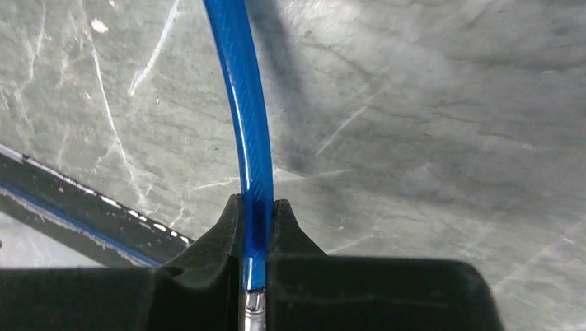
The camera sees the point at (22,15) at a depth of 15.7 centimetres.
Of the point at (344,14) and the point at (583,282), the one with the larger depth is the point at (583,282).
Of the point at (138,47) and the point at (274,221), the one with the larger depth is the point at (138,47).
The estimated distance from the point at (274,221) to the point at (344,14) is 6.7 centimetres.
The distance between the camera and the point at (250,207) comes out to 12.7 centimetres.
